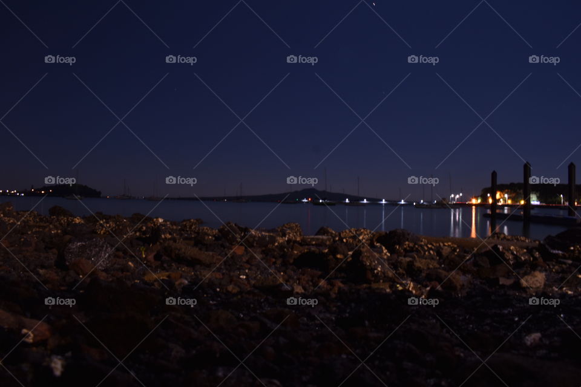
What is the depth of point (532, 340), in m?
4.852
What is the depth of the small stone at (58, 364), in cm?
336.5
